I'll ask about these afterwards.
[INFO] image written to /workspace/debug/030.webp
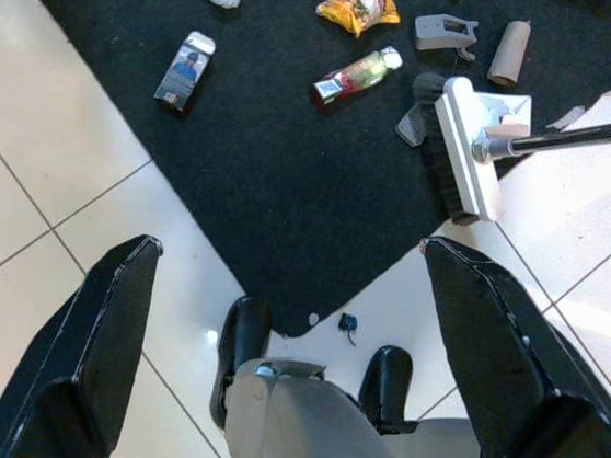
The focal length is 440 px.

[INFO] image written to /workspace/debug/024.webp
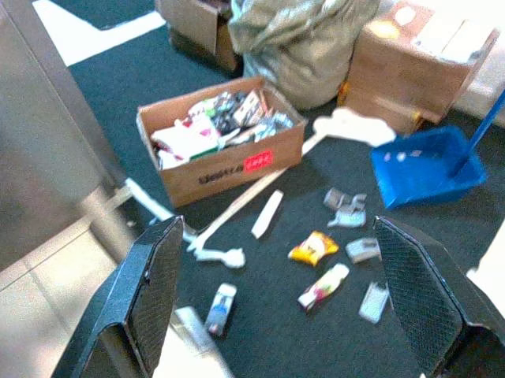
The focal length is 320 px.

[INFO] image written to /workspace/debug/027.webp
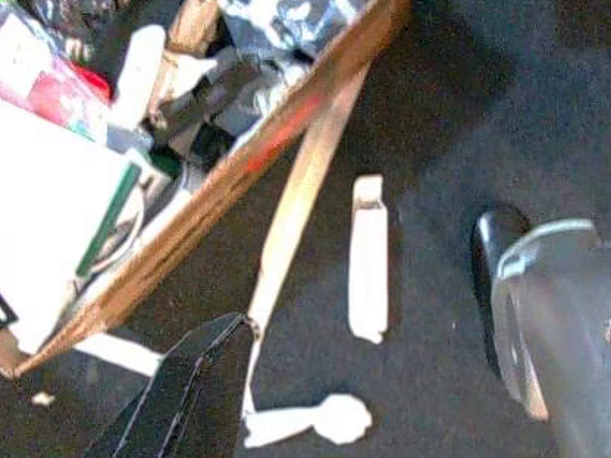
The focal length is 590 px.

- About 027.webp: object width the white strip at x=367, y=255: 4.3 centimetres
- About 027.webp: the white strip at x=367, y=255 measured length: 17.5 centimetres
